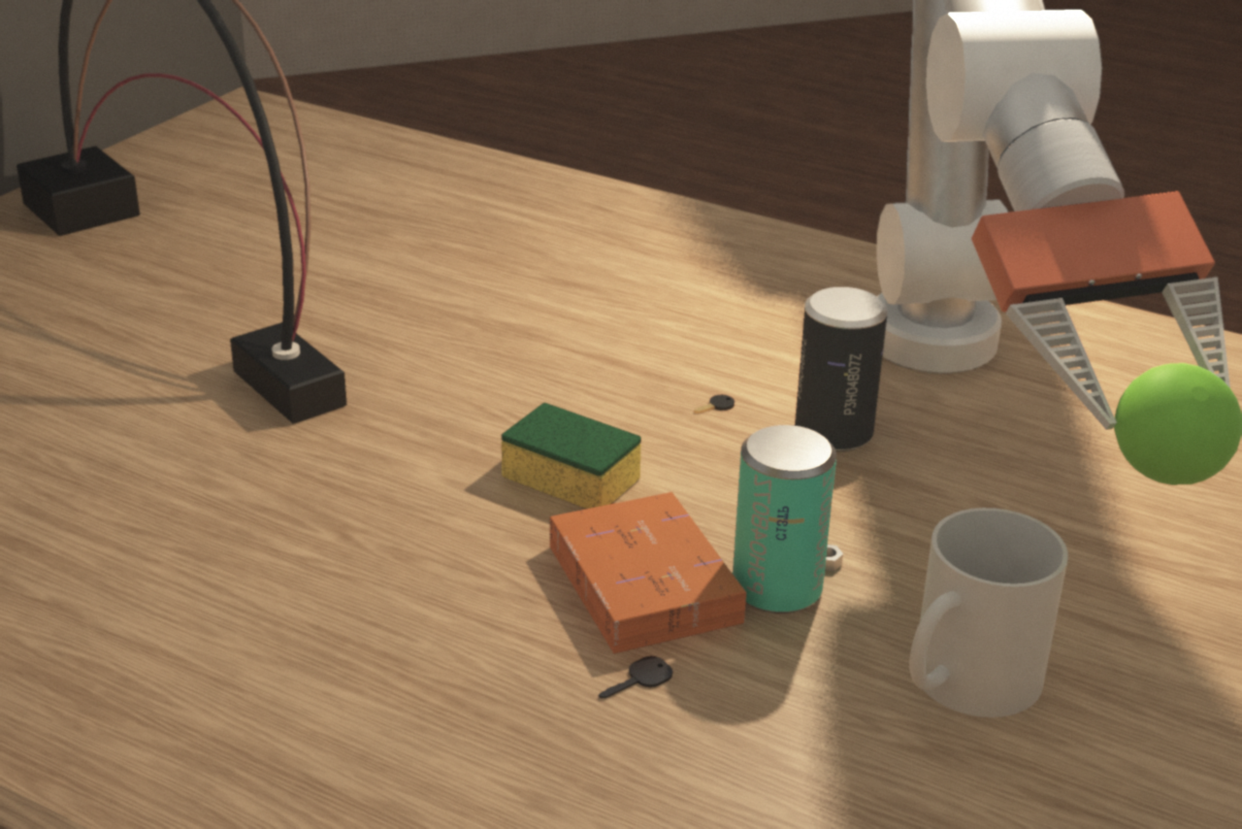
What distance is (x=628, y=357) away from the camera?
1519mm

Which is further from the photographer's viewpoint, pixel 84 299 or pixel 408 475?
pixel 84 299

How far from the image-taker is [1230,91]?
3874mm

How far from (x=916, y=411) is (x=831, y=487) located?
0.306 metres

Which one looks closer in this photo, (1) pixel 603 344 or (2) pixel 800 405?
(2) pixel 800 405

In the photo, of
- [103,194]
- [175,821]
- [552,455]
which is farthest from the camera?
[103,194]

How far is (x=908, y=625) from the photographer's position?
47.20 inches

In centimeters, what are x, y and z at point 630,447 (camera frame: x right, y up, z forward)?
(0.7, -2.5, 131.7)

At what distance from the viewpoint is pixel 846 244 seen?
1729 mm

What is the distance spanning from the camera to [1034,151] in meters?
1.140

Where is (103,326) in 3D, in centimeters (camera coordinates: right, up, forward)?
(-47.3, 8.0, 154.9)

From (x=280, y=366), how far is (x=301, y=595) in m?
0.273

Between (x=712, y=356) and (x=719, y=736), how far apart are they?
500 mm

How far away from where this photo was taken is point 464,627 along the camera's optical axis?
46.73 inches

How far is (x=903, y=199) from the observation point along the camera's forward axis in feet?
10.903

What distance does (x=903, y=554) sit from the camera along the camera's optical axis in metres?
1.271

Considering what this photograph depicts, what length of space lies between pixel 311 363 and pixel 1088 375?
2.157 ft
